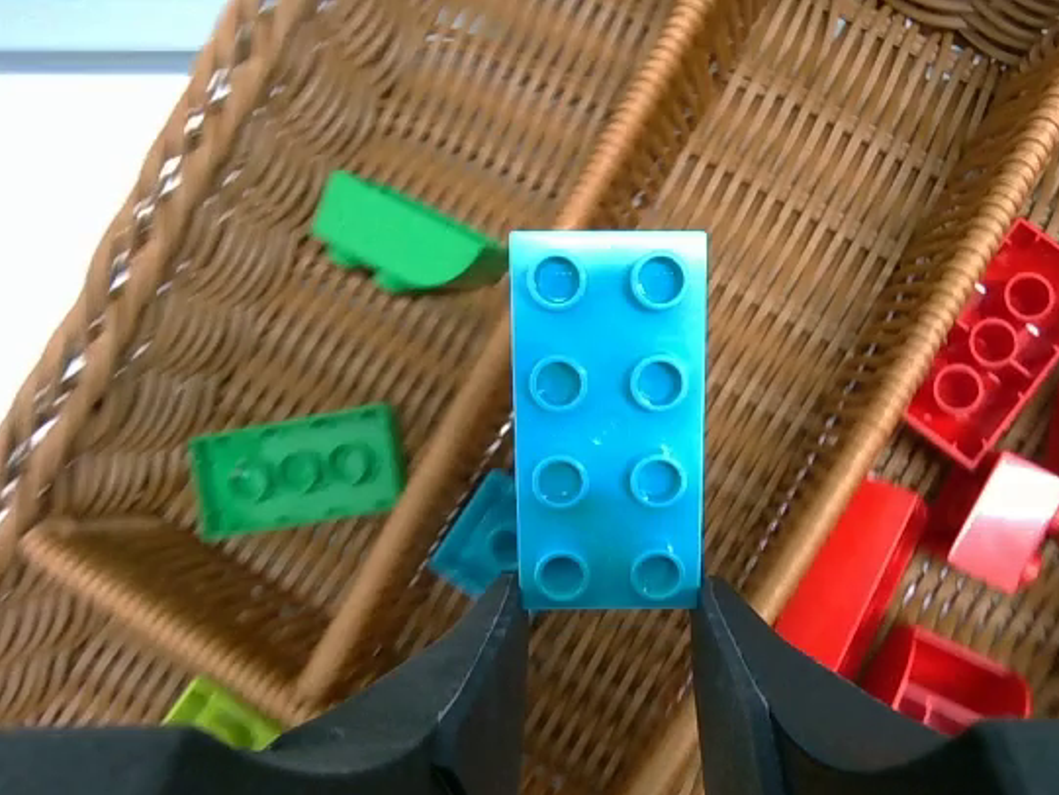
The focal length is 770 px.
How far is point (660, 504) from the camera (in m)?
0.130
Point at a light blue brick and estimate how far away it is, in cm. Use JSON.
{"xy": [609, 420], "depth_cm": 12.8}
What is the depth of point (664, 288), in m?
0.124
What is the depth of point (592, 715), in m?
0.232
